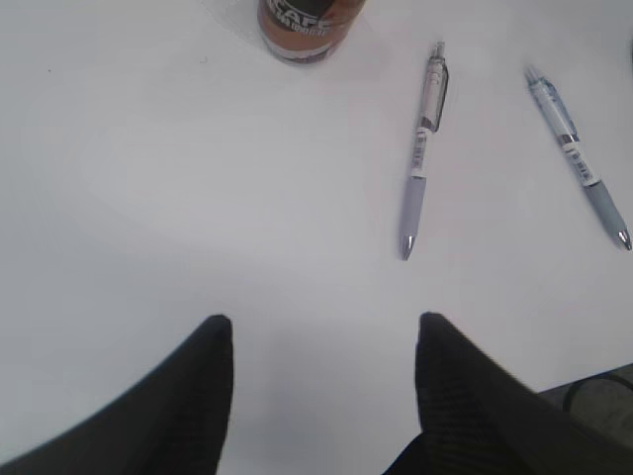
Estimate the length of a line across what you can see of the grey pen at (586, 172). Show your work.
Physical size ≈ 14.2 cm
Edge pixels: (530, 66), (627, 248)
Apparent size = √((627 − 530)² + (248 − 66)²) = 206 px
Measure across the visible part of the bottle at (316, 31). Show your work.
Physical size ≈ 4.9 cm
Edge pixels: (262, 31), (347, 31)
Apparent size = 347 − 262 = 85 px
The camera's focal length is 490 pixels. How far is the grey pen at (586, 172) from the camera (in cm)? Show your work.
Depth = focal length × physical size ÷ apparent size = 490 × 14.2 ÷ 206 = 33.8 cm
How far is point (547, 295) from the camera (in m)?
0.326
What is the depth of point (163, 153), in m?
0.280
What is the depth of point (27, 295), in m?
0.261
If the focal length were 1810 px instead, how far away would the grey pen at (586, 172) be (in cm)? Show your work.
Depth = focal length × physical size ÷ apparent size = 1810 × 14.2 ÷ 206 = 124.8 cm
